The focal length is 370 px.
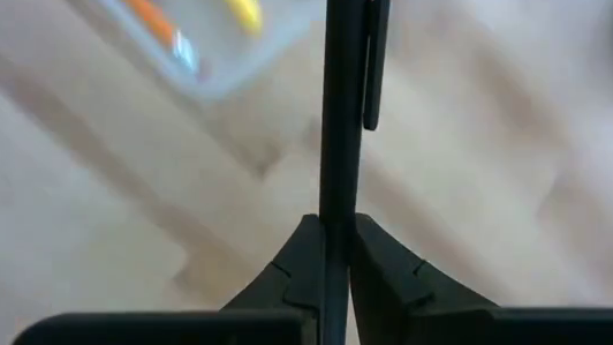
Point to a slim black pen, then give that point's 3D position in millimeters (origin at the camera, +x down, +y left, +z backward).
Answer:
(342, 103), at (-16, -8, -86)

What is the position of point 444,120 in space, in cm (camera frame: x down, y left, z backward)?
(-2.7, -7.2, -19.6)

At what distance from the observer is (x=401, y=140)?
0.188m

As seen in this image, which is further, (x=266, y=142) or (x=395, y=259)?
(x=266, y=142)

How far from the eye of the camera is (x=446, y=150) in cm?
19.5

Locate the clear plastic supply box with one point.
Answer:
[190, 35]

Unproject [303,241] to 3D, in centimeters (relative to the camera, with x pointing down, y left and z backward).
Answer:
(1.6, 0.1, -8.6)

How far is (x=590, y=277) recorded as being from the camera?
0.711 ft

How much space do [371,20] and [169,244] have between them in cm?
12.1

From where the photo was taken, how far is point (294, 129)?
174 millimetres

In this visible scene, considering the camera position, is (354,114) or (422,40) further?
(422,40)

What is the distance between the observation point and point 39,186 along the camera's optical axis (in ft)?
0.479

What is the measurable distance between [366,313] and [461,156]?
135mm

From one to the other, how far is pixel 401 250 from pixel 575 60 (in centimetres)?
21.9

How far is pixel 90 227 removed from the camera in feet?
0.490

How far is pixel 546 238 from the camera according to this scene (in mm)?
210

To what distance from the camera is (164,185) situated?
158 mm

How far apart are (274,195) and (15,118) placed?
0.107 meters

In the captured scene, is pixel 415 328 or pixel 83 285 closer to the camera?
pixel 415 328
